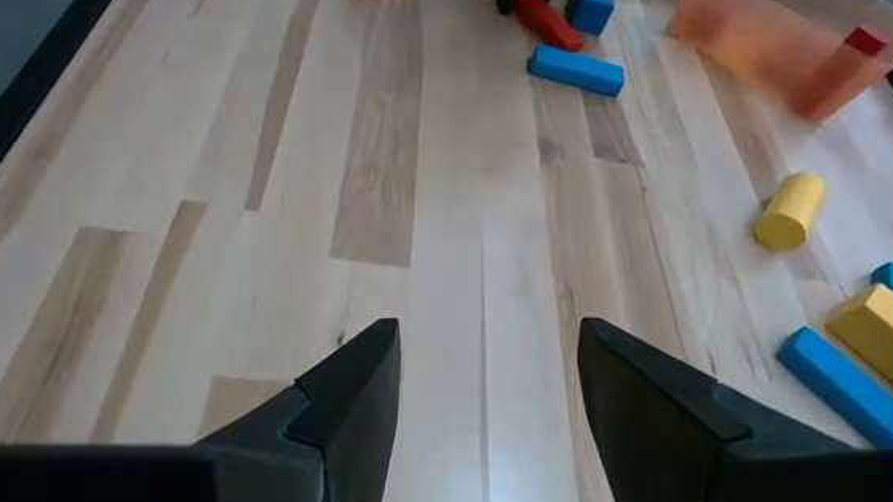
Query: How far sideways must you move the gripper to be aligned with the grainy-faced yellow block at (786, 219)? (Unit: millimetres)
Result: right 226 millimetres
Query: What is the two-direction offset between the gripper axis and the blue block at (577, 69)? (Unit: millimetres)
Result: right 102 millimetres and up 48 millimetres
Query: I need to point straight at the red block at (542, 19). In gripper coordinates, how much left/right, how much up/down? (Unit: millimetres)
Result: right 81 millimetres and up 89 millimetres
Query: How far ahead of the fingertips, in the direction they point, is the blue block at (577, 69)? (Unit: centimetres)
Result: ~34.5 centimetres
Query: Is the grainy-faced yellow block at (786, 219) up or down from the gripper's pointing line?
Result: down
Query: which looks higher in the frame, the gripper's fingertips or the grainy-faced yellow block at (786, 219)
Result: the grainy-faced yellow block at (786, 219)
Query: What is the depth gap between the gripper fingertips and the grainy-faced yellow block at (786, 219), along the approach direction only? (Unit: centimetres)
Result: ~23.9 centimetres
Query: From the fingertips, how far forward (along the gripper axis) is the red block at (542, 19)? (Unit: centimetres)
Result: ~39.9 centimetres
